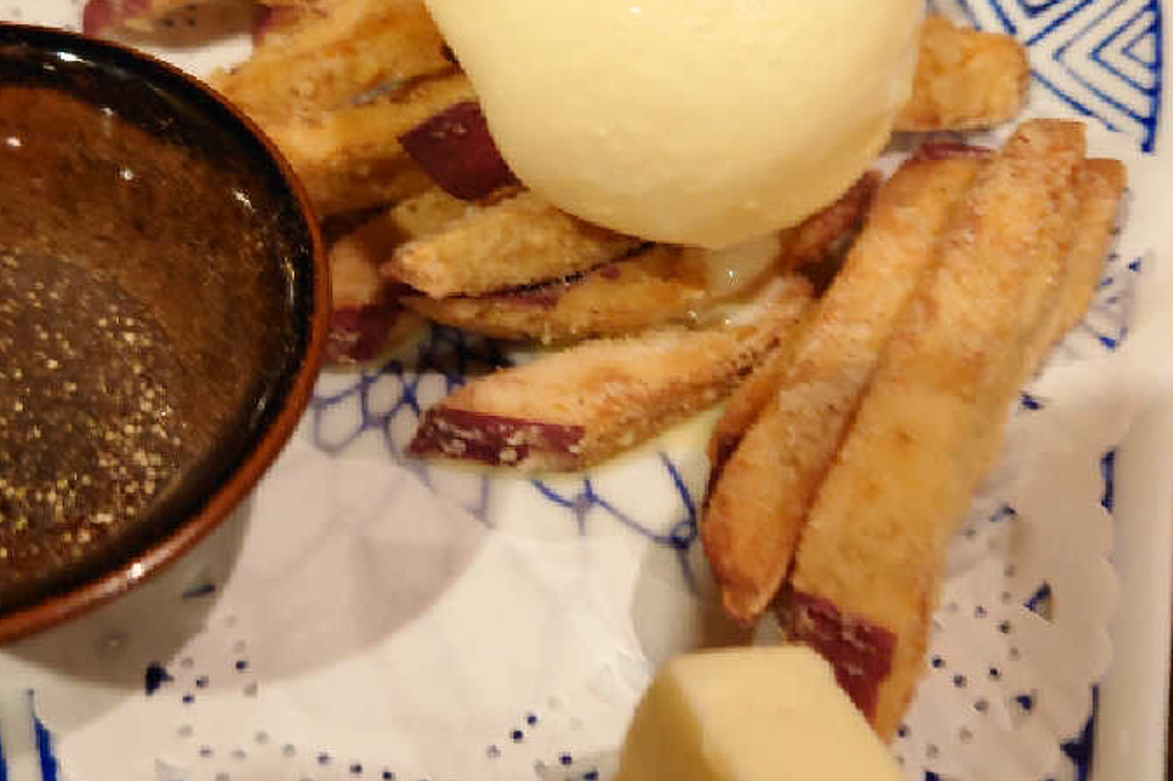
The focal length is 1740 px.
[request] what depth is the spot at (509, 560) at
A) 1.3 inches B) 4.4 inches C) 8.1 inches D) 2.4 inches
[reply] C
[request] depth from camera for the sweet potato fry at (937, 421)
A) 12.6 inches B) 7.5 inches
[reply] B
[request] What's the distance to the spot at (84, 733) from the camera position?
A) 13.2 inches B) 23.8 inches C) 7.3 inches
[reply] C
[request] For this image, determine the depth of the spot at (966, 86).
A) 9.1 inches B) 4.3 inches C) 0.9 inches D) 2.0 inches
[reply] A
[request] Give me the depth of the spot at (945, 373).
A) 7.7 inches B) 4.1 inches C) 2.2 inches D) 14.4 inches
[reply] A
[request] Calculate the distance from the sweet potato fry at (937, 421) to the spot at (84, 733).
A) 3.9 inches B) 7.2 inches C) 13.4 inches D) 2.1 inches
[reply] A
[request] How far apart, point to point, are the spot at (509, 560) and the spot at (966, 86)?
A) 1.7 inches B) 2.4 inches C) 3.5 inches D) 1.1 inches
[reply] C
